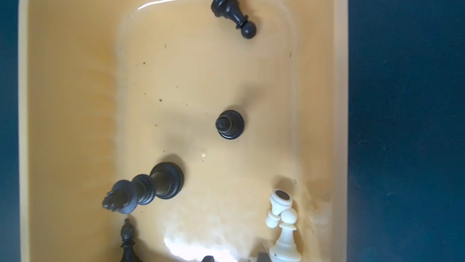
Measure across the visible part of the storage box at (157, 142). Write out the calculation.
True size ≈ 16.4 cm
Endpoints: (19, 142), (347, 142)
Size in the image = 347 - 19 = 328 px
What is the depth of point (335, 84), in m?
0.097
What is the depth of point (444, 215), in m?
0.152
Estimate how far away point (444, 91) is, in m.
0.151
